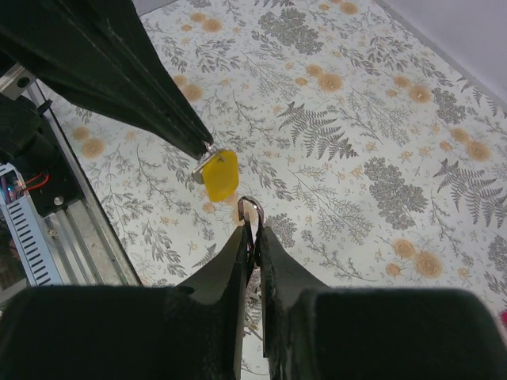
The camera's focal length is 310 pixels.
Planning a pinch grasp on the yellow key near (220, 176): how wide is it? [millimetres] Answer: I'd put it at 24 mm.
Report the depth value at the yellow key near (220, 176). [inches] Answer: Somewhere near 6.4 in.
